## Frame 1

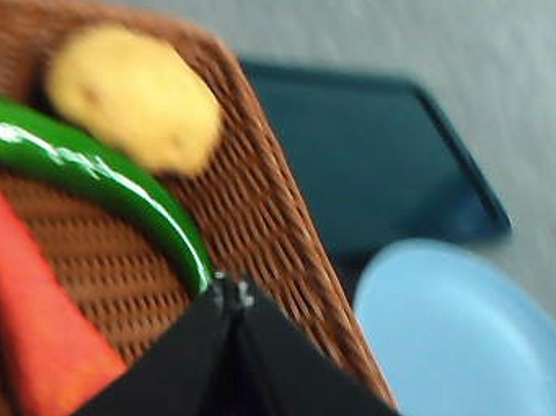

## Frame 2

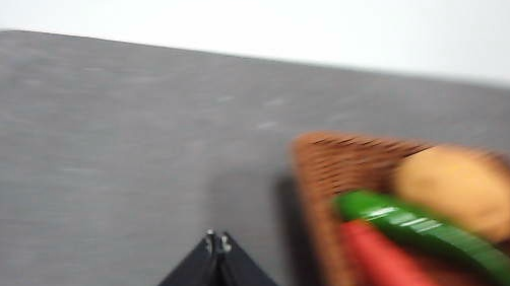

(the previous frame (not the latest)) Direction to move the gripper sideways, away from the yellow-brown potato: right.
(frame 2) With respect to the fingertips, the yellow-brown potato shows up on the right side of the frame.
